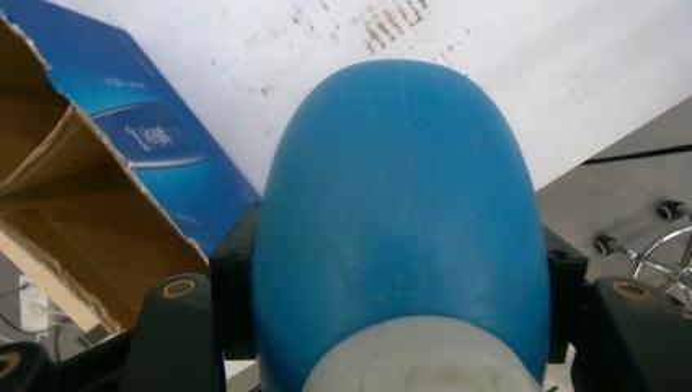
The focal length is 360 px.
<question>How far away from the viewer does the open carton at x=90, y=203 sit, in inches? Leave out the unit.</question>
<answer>12.3</answer>
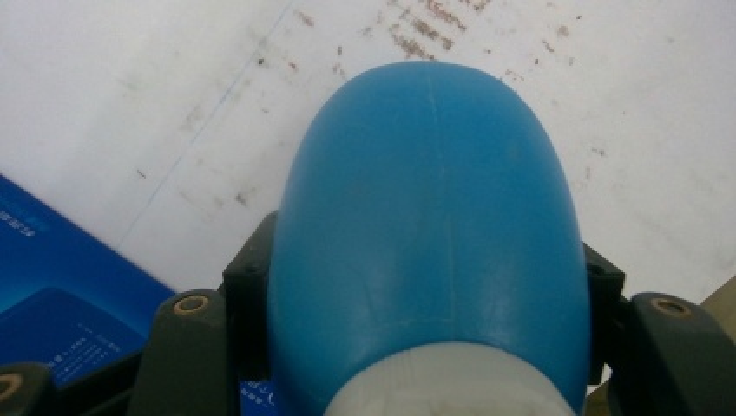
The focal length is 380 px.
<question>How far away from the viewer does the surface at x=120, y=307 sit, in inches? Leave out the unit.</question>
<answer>7.8</answer>
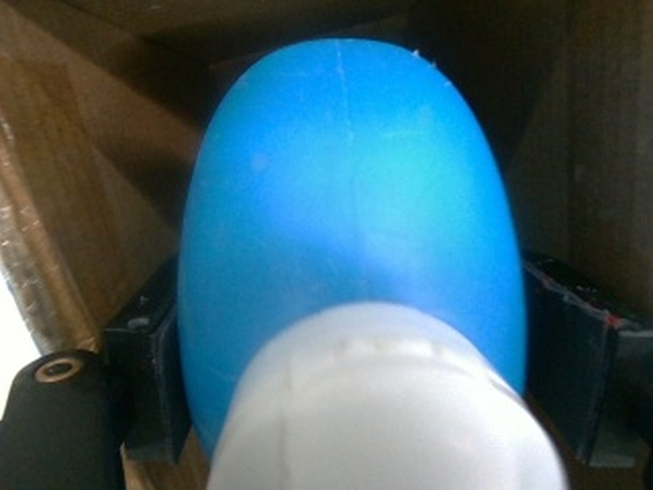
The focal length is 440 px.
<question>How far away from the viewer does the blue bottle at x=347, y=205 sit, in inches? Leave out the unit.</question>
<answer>2.6</answer>
